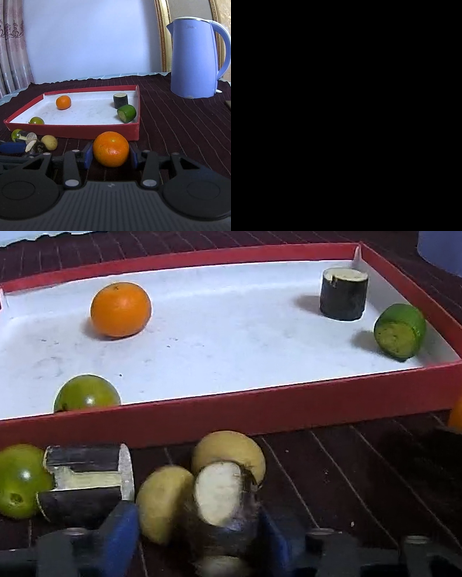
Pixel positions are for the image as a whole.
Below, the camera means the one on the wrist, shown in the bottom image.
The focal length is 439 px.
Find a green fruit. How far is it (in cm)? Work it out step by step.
Position in the image: (87, 395)
Edges: (56, 395), (115, 388)
Apparent span = √((115 − 56)² + (395 − 388)²) = 59 px
Physical span ≈ 2.9 cm
Distance = focal length × physical span ÷ apparent span = 439 × 2.9 ÷ 59 = 21.6 cm
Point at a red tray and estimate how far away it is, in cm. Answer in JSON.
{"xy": [179, 410], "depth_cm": 19.2}
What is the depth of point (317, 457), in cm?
19.8
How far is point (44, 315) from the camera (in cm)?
34.5
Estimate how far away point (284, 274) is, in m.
0.34
